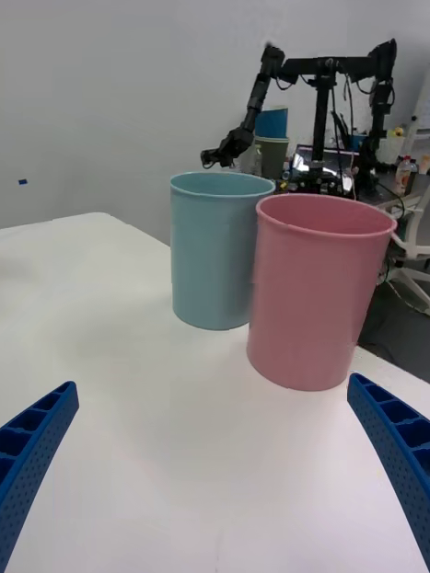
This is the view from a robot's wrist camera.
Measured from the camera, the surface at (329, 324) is 42 cm away.
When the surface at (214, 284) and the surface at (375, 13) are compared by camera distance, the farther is the surface at (375, 13).
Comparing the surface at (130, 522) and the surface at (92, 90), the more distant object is the surface at (92, 90).
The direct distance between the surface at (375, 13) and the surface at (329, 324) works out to 296 cm.
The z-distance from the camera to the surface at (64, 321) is 59 cm.
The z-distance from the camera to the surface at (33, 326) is 57 cm.
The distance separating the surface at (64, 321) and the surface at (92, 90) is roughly 123 cm.
